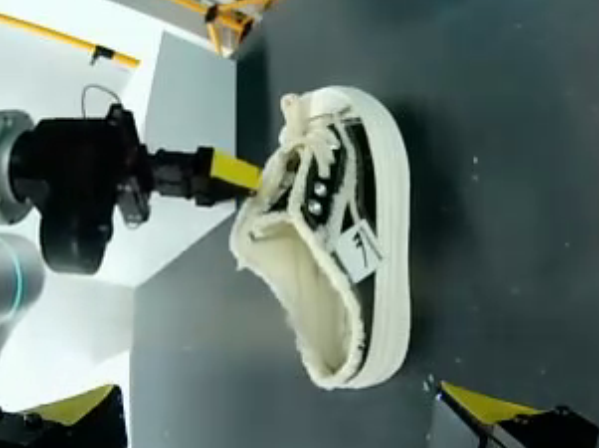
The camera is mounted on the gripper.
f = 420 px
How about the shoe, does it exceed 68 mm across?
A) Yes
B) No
A
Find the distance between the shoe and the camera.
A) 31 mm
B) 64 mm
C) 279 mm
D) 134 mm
C
